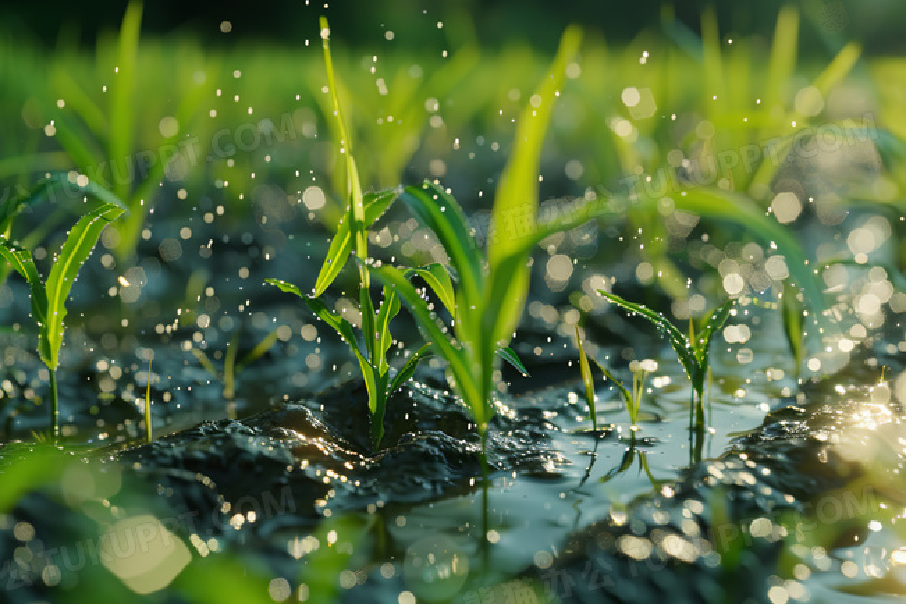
Can you tell if the young green sprout at [478, 269] is more than 42 cm away from the camera?
(A) No
(B) Yes
(A) No
How far is the narrow green leaf at [522, 195] from where the picture was taken?
(A) 15.1 cm
(B) 32.3 cm
(B) 32.3 cm
please estimate depth for the spot at pixel [494, 316]
(A) 31.9 cm
(B) 142.6 cm
(C) 67.5 cm
(D) 15.1 cm
(A) 31.9 cm
Depth estimate for the spot at pixel [272, 479], please.
(A) 54.0 cm
(B) 32.3 cm
(C) 90.2 cm
(D) 19.3 cm
(B) 32.3 cm
How far would I have to move to get from the young green sprout at [478, 269] to the narrow green leaf at [522, 195] in a straight line?
(A) 4.6 cm
(B) 2.7 cm
(B) 2.7 cm
What's the depth of the spot at pixel [96, 400] in this frame?
(A) 85.5 cm
(B) 166.6 cm
(C) 43.8 cm
(C) 43.8 cm
Tell me the distance from the camera to the spot at pixel [224, 507].
(A) 19.0 cm
(B) 30.9 cm
(B) 30.9 cm
